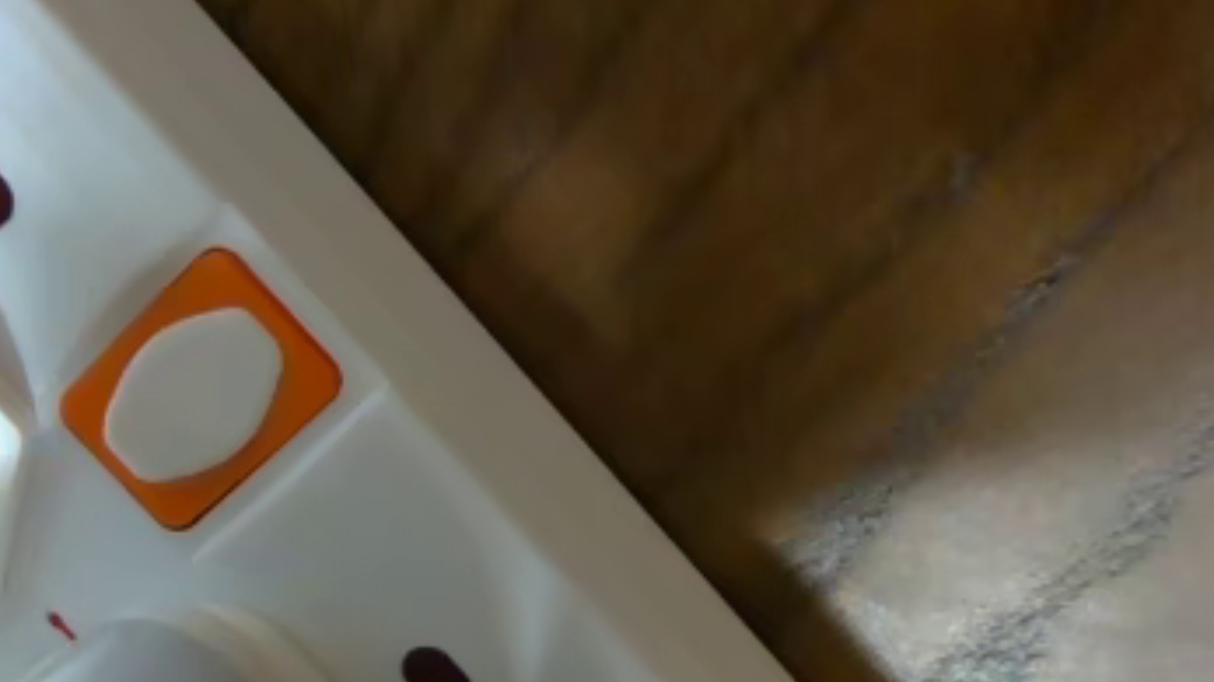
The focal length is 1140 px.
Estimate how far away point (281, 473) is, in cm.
9.6
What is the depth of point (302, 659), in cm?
9.4
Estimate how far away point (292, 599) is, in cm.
9.9
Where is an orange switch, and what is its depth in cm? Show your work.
Pixel: (201, 389)
Opposite edges: (133, 323), (264, 459)
Span in the image = sqrt((264 - 133)^2 + (459 - 323)^2) = 189 px
Real span ≈ 1.6 cm
Depth = focal length * real span / span in the image = 1140 * 1.6 / 189 = 9.7 cm
